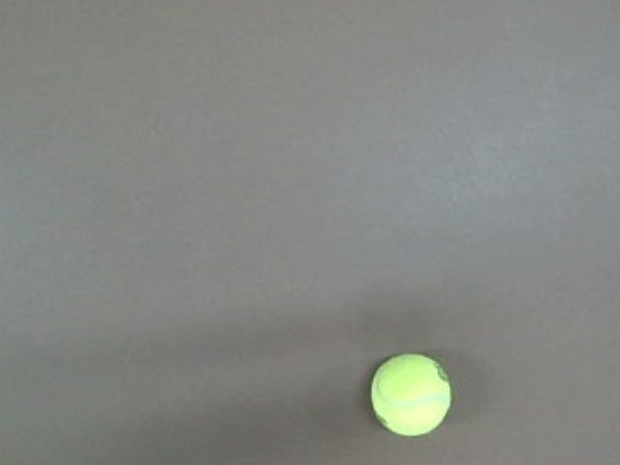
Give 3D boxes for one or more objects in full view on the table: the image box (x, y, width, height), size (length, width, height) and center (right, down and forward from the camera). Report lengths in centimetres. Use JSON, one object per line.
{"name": "yellow tennis ball", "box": [372, 354, 80, 82], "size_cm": [6.1, 6.0, 6.2], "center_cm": [8.5, 13.2, 55.7]}

